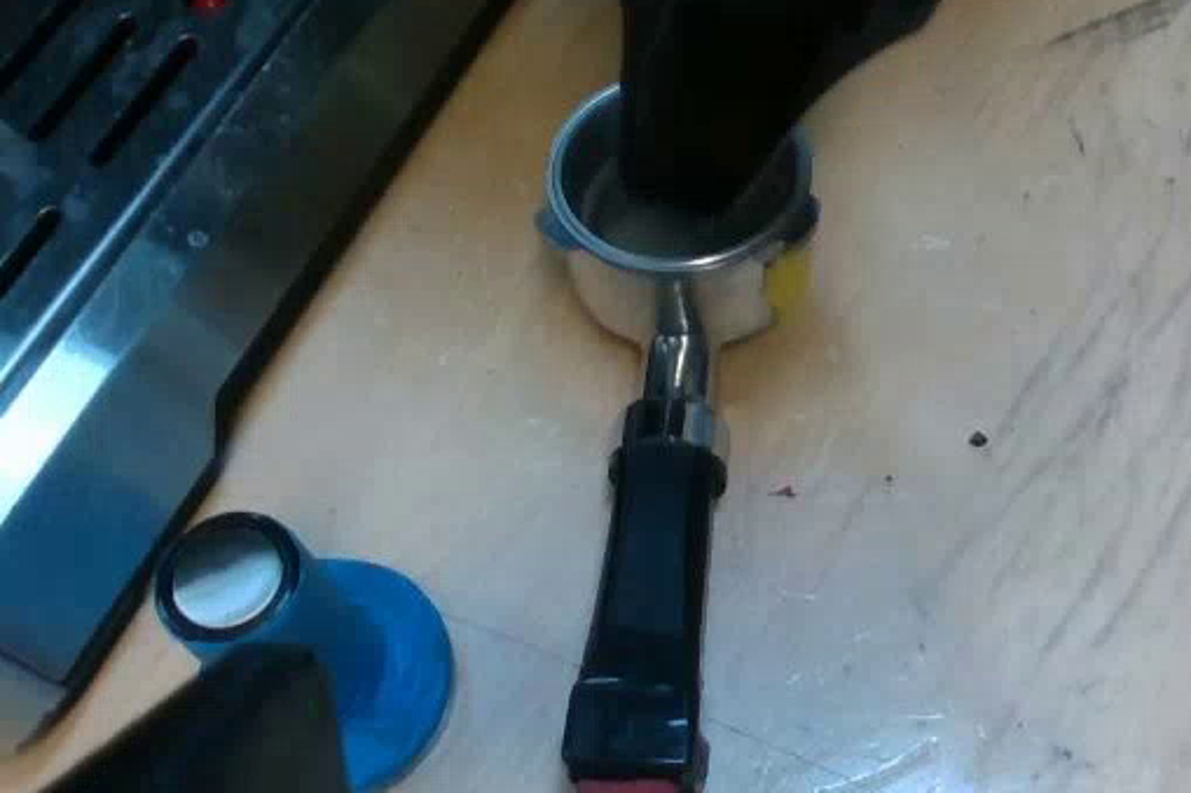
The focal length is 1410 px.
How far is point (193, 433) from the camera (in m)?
0.30
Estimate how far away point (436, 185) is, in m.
0.36
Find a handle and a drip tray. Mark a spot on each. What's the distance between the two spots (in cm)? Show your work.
Handle: pixel (637, 695), depth ≈ 27.5 cm
Drip tray: pixel (246, 5), depth ≈ 31.1 cm
Difference across the image ≈ 16.8 cm
Depth difference = 31.1 − 27.5 = 3.6 cm
Distance = √(difference across the image² + depth difference²) = √(16.8² + 3.6²) = 17.2 cm
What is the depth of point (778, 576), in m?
0.32
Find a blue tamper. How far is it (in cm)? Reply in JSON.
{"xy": [237, 581], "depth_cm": 24.1}
